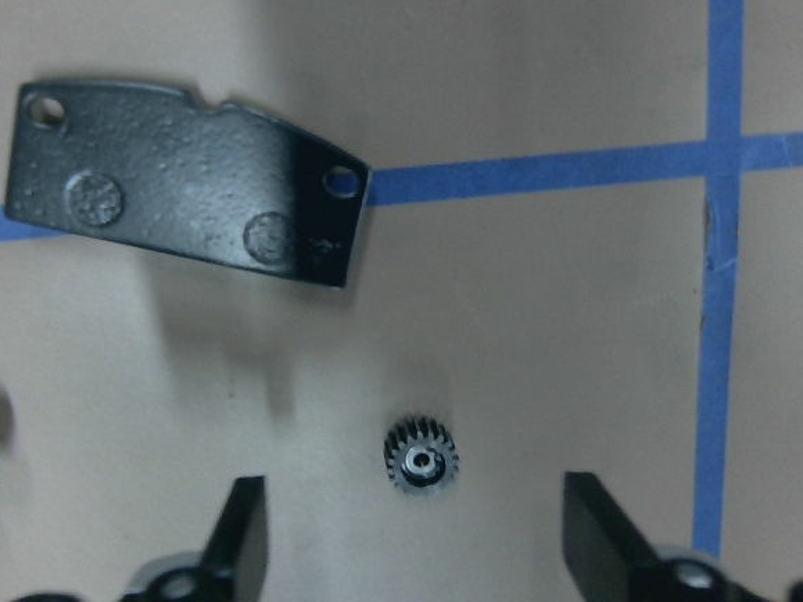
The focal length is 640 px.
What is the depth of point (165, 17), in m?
0.17
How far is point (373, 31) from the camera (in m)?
0.17
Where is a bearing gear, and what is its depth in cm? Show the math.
Location: (419, 445)
Edges: (421, 418), (421, 494)
Apparent span = 494 - 418 = 76 px
Actual span ≈ 2.3 cm
Depth = focal length · actual span / apparent span = 640 · 2.3 / 76 = 19.4 cm
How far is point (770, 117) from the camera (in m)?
0.18
